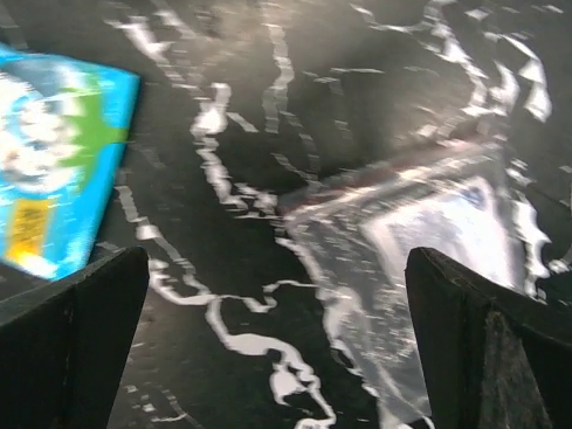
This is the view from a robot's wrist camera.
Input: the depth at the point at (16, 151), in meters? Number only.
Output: 0.177
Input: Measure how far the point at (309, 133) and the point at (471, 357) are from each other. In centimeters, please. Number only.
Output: 11.2
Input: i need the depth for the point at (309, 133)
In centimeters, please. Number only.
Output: 18.4
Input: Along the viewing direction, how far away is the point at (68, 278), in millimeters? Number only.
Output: 112
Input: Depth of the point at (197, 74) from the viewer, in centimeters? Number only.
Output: 17.8
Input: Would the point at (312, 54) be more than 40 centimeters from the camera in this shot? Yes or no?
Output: no
